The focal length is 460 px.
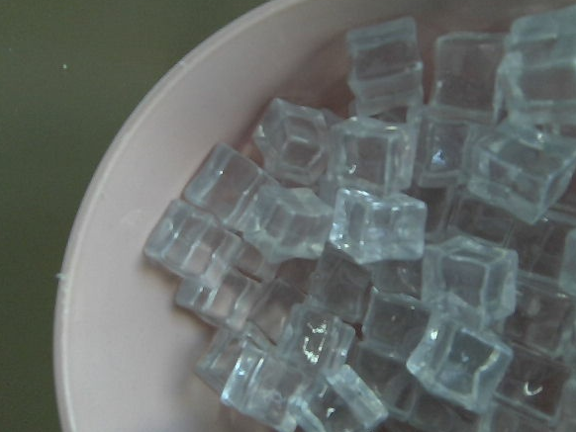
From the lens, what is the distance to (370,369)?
0.503 ft

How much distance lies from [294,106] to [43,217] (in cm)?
15.4

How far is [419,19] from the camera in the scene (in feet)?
0.452

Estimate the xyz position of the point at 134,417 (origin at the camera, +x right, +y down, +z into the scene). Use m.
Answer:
(-0.049, 0.065, 0.147)

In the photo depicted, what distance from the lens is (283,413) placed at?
6.02 inches

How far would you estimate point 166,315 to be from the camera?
167 mm

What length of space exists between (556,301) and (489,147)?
0.174 ft

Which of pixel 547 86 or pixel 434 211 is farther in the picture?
pixel 434 211

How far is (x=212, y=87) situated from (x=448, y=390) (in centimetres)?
12.2

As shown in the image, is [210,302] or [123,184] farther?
[210,302]

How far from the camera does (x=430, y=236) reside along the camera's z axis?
0.504ft

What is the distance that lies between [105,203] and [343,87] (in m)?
0.088

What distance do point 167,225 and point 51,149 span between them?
0.117m

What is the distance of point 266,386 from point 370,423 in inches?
1.44

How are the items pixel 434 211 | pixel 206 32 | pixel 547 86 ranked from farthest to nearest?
pixel 206 32 > pixel 434 211 > pixel 547 86

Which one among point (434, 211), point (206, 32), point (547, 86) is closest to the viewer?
point (547, 86)

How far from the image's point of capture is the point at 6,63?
0.799 ft

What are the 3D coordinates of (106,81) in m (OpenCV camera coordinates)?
(-0.093, -0.069, 0.236)

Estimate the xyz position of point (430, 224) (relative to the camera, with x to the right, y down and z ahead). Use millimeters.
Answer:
(48, 3, 153)

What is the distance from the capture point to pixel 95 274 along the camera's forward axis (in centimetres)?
13.5

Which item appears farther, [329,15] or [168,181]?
[168,181]

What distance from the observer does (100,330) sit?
0.139 metres

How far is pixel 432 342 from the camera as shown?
0.150 metres
